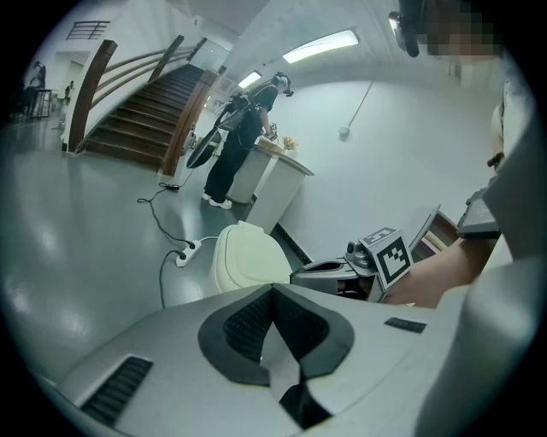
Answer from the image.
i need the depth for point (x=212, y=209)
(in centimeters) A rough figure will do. roughly 124 centimeters
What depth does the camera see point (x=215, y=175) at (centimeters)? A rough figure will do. roughly 121 centimeters
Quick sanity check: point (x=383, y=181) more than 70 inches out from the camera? no
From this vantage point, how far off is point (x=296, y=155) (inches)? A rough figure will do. roughly 62 inches
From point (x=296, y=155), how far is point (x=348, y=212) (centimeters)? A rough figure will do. roughly 99 centimeters
